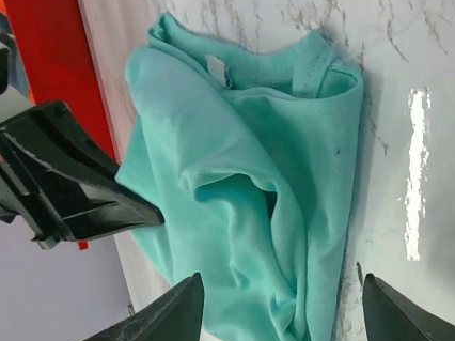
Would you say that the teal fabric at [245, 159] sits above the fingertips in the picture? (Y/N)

Y

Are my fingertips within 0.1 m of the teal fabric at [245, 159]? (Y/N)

Y

